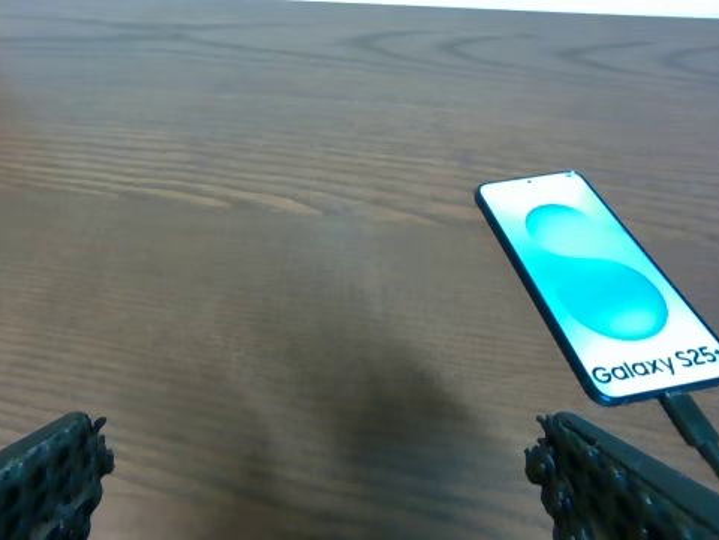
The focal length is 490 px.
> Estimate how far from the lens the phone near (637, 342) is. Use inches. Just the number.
9.4
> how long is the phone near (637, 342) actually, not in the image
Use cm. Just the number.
15.5
